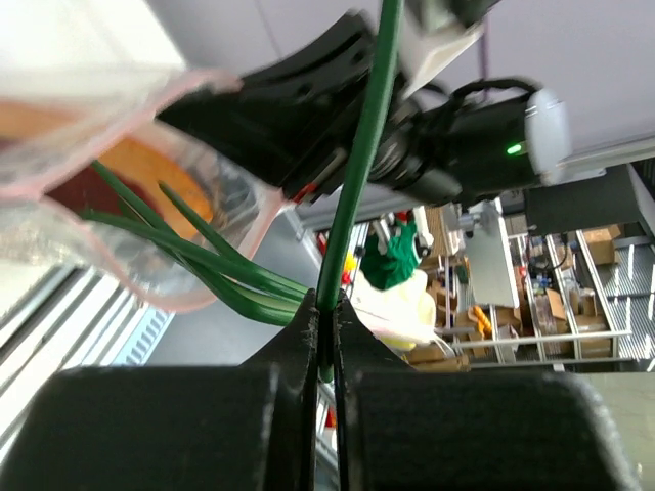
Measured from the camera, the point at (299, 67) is 22.2 cm away.
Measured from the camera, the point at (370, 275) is 154.5 cm away.
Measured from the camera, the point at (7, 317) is 37.7 cm away.
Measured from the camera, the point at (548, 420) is 3.2 cm away.
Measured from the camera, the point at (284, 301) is 18.2 cm away.
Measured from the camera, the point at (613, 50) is 56.7 cm away.
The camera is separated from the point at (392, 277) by 153.5 cm.
